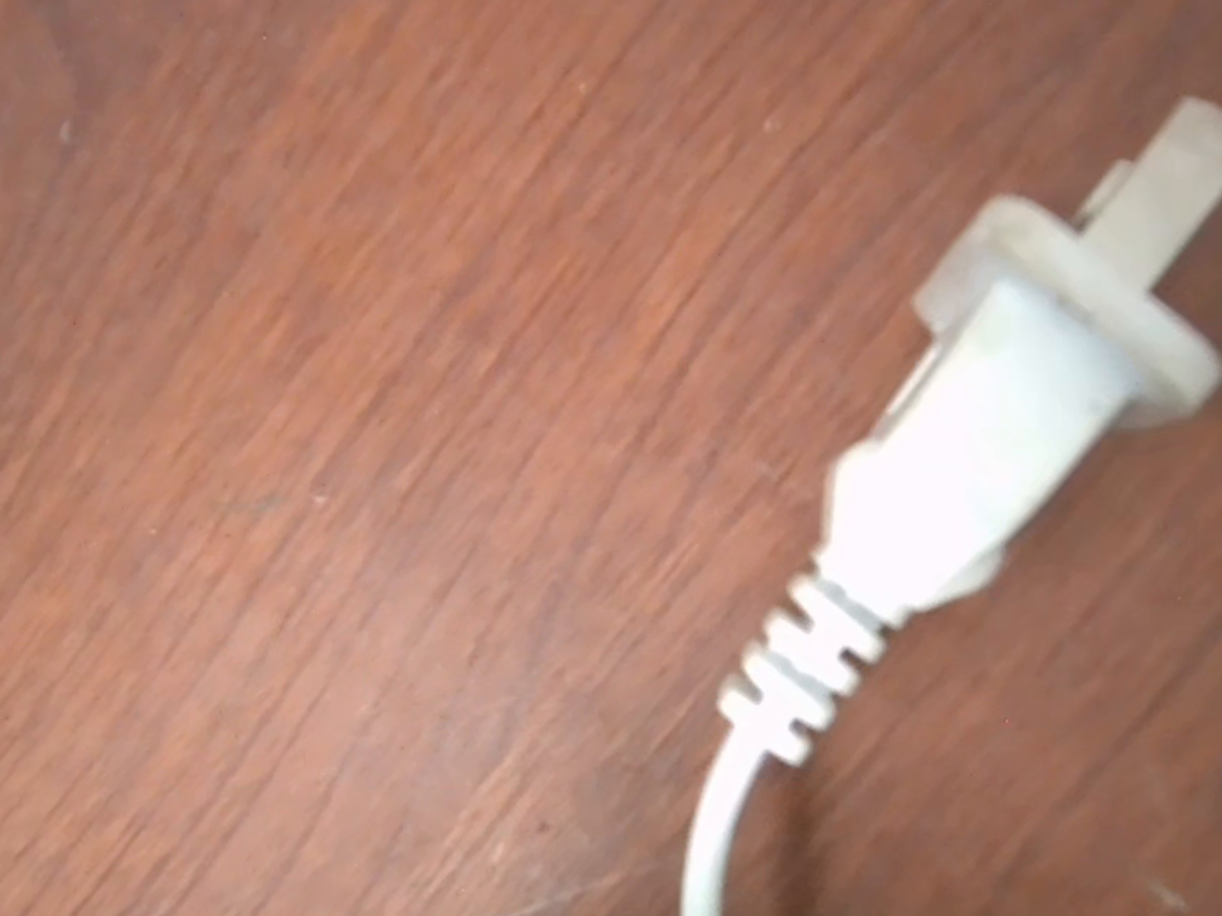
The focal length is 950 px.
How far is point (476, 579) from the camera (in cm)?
10.3
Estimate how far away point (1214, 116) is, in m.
0.086
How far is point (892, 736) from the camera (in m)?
0.094
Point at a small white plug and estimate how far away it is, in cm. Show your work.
Position in the image: (1057, 358)
Edge pixels: (949, 252), (1100, 436)
Size in the image = √((1100 − 949)² + (436 − 252)²) = 238 px
True size ≈ 2.1 cm
Depth = focal length × true size / size in the image = 950 × 2.1 / 238 = 8.4 cm
